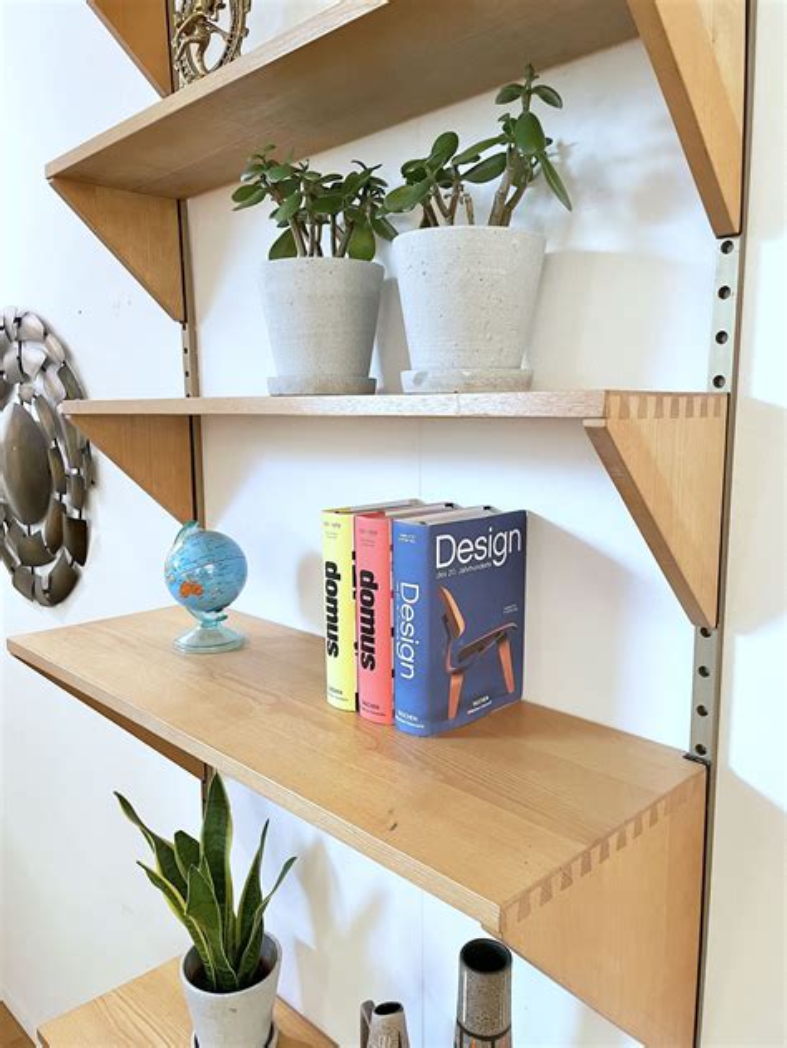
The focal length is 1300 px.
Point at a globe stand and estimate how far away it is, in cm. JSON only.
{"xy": [210, 636], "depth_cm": 150.2}
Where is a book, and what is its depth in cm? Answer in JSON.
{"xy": [457, 617], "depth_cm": 118.2}
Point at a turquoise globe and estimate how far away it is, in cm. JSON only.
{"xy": [206, 585], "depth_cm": 147.0}
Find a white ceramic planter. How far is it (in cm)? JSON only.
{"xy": [469, 306], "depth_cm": 111.5}
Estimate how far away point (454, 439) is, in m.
1.32
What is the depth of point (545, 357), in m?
1.23
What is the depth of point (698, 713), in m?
1.14
